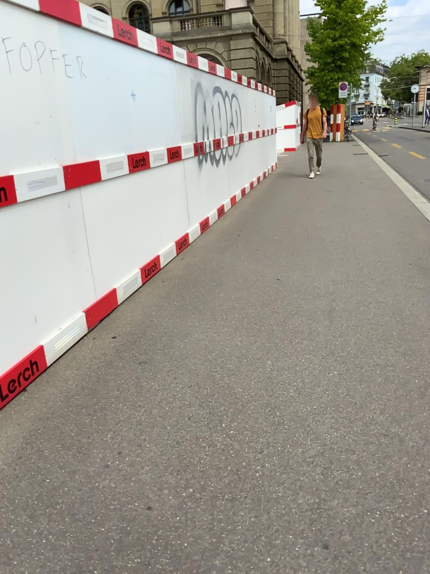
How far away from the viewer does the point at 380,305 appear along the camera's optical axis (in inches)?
142

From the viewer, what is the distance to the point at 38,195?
8.95 ft

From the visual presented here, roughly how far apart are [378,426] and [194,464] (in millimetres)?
872

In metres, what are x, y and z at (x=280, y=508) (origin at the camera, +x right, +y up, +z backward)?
(0.24, -0.82, -1.75)

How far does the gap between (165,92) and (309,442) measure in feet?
12.6

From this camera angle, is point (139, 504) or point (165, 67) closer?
point (139, 504)

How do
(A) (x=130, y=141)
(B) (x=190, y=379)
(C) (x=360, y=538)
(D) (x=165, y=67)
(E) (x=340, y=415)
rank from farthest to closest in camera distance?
(D) (x=165, y=67)
(A) (x=130, y=141)
(B) (x=190, y=379)
(E) (x=340, y=415)
(C) (x=360, y=538)

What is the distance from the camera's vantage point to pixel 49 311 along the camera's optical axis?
9.43 ft

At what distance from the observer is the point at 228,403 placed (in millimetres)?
2408

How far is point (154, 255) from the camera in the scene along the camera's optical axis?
14.9ft

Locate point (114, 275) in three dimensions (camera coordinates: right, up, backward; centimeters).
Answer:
(-80, 7, -372)

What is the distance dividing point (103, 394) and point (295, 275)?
2301 mm

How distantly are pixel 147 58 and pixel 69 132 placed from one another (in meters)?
1.69

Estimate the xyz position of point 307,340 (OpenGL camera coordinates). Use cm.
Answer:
(59, -36, -307)

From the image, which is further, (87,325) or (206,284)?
(206,284)

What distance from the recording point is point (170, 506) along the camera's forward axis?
1.77m

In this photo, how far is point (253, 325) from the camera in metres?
3.32

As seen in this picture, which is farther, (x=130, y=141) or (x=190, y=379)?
(x=130, y=141)

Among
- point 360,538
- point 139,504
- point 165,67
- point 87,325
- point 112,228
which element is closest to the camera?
point 360,538

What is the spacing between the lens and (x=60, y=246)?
9.78 ft

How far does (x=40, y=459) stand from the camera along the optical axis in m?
2.05

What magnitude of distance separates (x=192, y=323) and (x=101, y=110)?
1.68 meters

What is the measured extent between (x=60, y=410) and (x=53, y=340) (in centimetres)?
62
